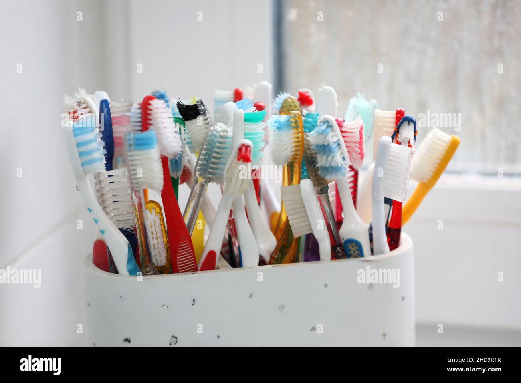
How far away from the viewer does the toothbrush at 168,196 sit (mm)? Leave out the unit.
397
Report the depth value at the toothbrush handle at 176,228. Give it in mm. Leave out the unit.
398
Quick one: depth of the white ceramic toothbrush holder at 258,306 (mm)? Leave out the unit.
398
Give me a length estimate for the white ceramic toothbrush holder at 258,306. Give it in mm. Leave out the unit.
170
